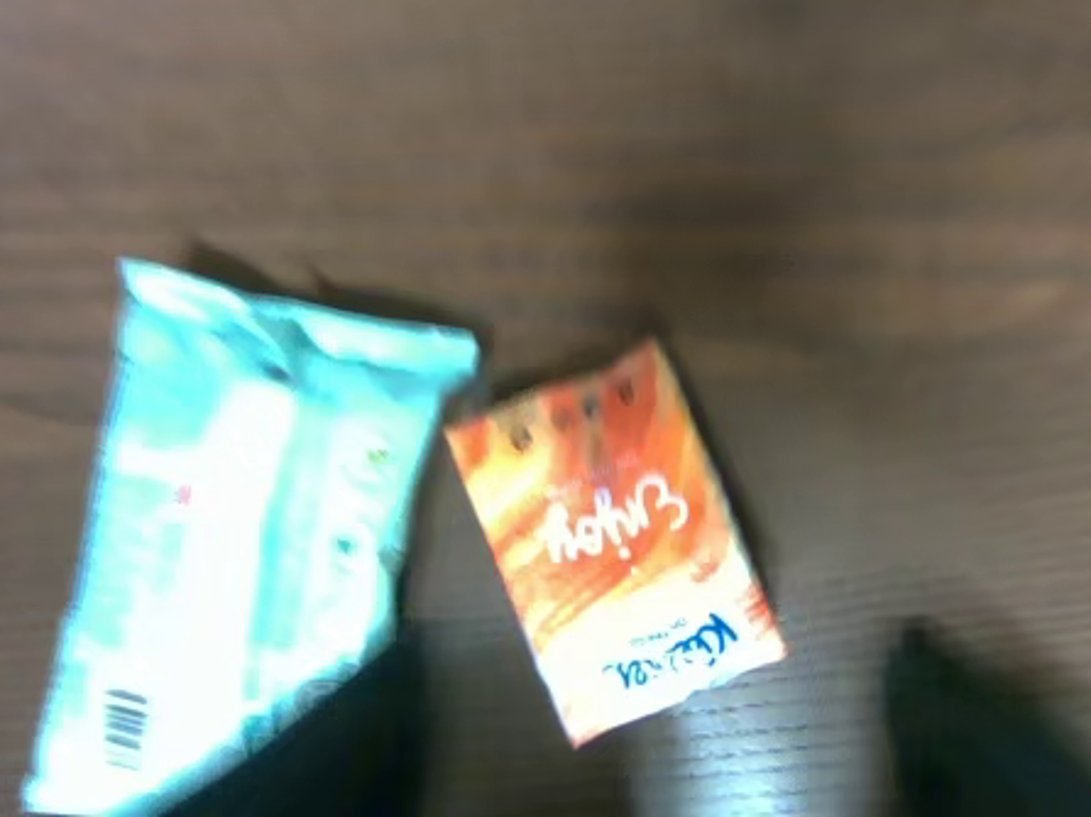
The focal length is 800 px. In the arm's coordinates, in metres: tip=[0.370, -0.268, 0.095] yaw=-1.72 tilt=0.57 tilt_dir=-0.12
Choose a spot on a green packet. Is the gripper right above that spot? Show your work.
Green packet: pixel (277, 392)
Spot straight below the gripper: (657, 579)
Error right in the picture: about -0.088 m
Error up in the picture: about 0.039 m
Picture right, in the arm's axes = (cos(yaw), sin(yaw)) = (cos(-1.72), sin(-1.72)) = (-0.149, -0.989)
Picture up, in the arm's axes = (-sin(yaw), cos(yaw)) = (0.989, -0.149)
Move = error right * picture right + error up * picture up = -0.088 * (-0.149, -0.989) + 0.039 * (0.989, -0.149) = (0.052, 0.081) m
Target = tip + move = (0.370, -0.268) + (0.052, 0.081) = (0.422, -0.187) m
Length of the move = sqrt(0.052^2 + 0.081^2) = 0.096 m
Lined up (within 0.02 m)? 0.096 >= 0.02, so no
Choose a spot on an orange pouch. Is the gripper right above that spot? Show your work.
Orange pouch: pixel (593, 485)
Spot straight below the gripper: (657, 579)
Error right in the picture: about -0.013 m
Error up in the picture: about 0.019 m
Picture right, in the arm's axes = (cos(yaw), sin(yaw)) = (cos(-1.72), sin(-1.72)) = (-0.149, -0.989)
Picture up, in the arm's axes = (-sin(yaw), cos(yaw)) = (0.989, -0.149)
Move = error right * picture right + error up * picture up = -0.013 * (-0.149, -0.989) + 0.019 * (0.989, -0.149) = (0.021, 0.010) m
Target = tip + move = (0.370, -0.268) + (0.021, 0.010) = (0.391, -0.258) m
Length of the move = sqrt(0.021^2 + 0.010^2) = 0.023 m
Lined up (within 0.02 m)? 0.023 >= 0.02, so no
